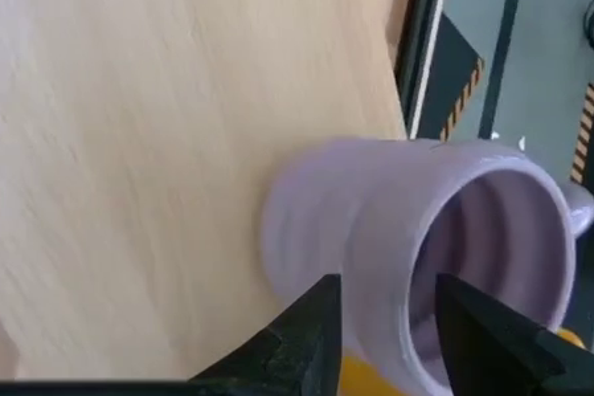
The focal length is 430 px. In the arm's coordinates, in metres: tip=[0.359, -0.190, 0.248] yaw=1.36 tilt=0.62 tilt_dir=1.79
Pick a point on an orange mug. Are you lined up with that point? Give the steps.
Orange mug: at (369, 388)
Where the gripper would land if lowered vertically: (246, 232)
Error right in the picture ≈ 0.052 m
Error up in the picture ≈ -0.079 m
Picture right, in the arm's axes = (cos(yaw), sin(yaw)) = (cos(1.36), sin(1.36)) = (0.209, 0.978)
Picture up, in the arm's axes = (-sin(yaw), cos(yaw)) = (-0.978, 0.209)
Move = error right × picture right + error up × picture up = 0.052 × (0.209, 0.978) + (-0.079) × (-0.978, 0.209) = (0.088, 0.034) m
Target = tip + move = (0.359, -0.190) + (0.088, 0.034) = (0.447, -0.156) m
Distance to move = √(0.088² + 0.034²) = 0.094 m
Lined up (within 0.02 m)? 0.094 ≥ 0.02, so no
